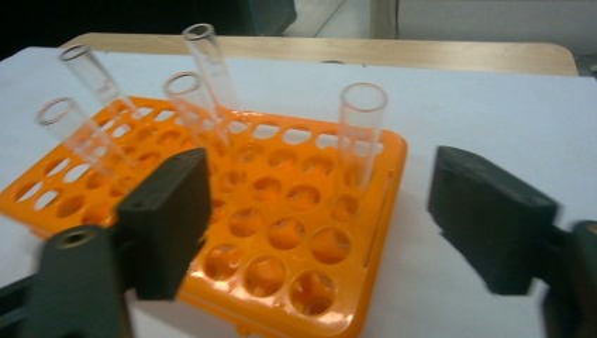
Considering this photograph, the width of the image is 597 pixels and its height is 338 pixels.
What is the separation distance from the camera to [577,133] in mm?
218

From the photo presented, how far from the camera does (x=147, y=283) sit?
0.07 meters

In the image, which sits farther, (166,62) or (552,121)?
(166,62)

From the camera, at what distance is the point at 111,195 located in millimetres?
187

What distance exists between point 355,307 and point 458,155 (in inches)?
2.75

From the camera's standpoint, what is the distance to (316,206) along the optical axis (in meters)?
0.16

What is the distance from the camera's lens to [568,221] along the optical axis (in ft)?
0.57

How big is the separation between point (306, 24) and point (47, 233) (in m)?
2.19

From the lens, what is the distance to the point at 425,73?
0.987 ft

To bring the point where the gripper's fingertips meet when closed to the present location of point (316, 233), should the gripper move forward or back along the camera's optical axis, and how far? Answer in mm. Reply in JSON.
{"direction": "forward", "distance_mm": 33}

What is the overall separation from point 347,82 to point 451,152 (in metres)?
0.24

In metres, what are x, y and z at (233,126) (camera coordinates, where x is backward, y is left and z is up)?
(-0.211, 0.045, 0.029)

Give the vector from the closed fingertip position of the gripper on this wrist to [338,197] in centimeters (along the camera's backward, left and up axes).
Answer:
(-4.5, -1.2, -0.8)

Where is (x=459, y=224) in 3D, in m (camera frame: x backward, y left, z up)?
(-0.083, -0.044, -0.015)

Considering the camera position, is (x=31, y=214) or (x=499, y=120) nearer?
(x=31, y=214)

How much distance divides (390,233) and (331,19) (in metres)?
2.21

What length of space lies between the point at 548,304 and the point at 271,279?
0.10 meters

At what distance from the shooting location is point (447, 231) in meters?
0.09

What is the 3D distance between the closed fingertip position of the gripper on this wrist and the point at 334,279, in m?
0.04

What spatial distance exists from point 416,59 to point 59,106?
34.8 cm

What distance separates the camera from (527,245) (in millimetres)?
67

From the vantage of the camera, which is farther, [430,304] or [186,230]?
[430,304]

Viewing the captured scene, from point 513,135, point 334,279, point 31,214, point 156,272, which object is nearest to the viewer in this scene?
point 156,272

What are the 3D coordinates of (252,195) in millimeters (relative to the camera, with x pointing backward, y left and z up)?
(-168, 25, -14)

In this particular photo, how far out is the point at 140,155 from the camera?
0.677ft

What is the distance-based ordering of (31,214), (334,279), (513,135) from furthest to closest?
(513,135) → (31,214) → (334,279)

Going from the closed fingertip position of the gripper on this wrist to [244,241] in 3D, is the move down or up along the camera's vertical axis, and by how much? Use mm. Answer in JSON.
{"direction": "down", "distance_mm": 29}
